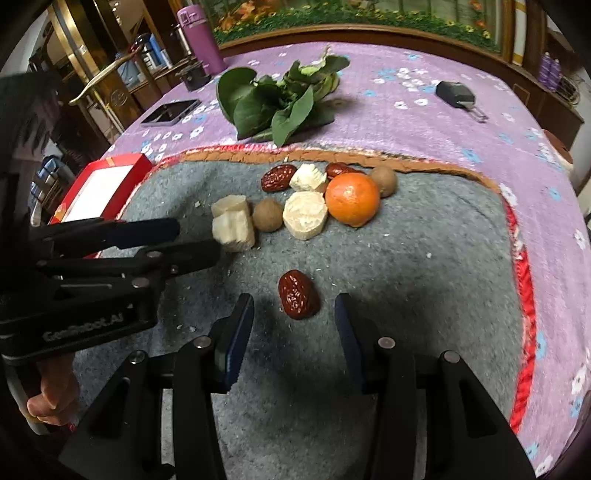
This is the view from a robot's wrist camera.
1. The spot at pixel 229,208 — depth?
Around 14.9 cm.
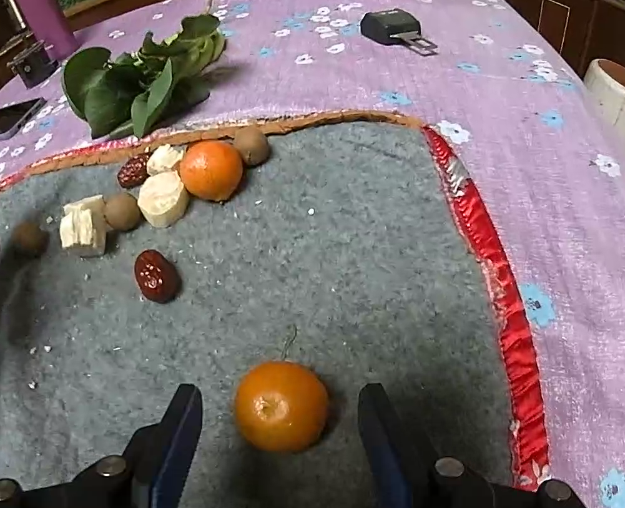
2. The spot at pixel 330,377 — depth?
Around 14.9 cm.
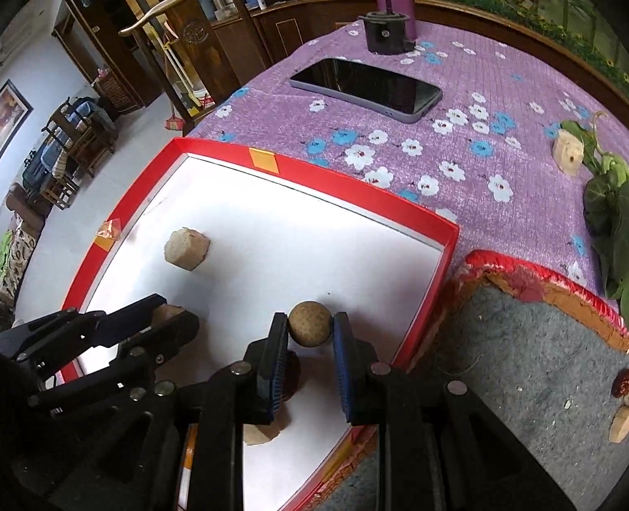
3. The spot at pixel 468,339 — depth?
Around 10.7 cm.
